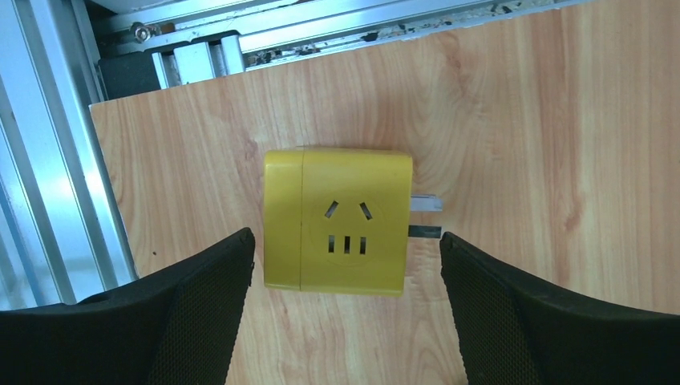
What's the camera depth reading for the spot at x=464, y=342, in mm?
119 millimeters

Say the depth of the spot at x=42, y=131. (in mm)
196 millimeters

How far back is the spot at x=402, y=359 relative to the spot at x=468, y=285, as seen by the camera, in mm?
95 millimeters

Give the depth of the spot at x=491, y=40 relative to the camera. (in mm)
180 millimeters

